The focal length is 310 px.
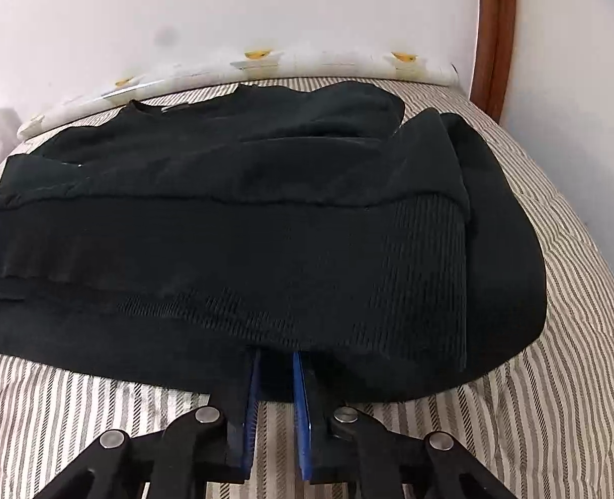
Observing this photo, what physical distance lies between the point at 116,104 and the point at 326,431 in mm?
563

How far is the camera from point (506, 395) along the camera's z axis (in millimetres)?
119

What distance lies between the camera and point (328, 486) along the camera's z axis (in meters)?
0.096

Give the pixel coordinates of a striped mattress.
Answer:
(572, 361)

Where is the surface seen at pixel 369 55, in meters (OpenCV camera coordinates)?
(0.107, -0.313, 0.424)

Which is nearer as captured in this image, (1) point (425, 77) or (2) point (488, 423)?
(2) point (488, 423)

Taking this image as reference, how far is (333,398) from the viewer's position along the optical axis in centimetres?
8.5

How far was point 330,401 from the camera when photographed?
83mm

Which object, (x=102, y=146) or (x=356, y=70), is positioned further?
(x=356, y=70)

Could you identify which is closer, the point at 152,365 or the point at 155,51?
the point at 152,365

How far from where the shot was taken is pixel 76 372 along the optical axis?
0.124m

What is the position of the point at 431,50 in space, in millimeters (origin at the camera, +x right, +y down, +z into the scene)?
(230, -358, 443)

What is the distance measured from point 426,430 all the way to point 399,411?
1.6cm

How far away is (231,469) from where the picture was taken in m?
0.058

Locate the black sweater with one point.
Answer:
(220, 246)

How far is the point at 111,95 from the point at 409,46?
51.7 centimetres

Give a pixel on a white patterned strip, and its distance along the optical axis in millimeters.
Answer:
(321,62), 425 millimeters

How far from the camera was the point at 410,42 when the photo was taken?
1.429ft

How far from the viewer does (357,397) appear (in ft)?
0.376

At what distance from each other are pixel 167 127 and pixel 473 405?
0.361m
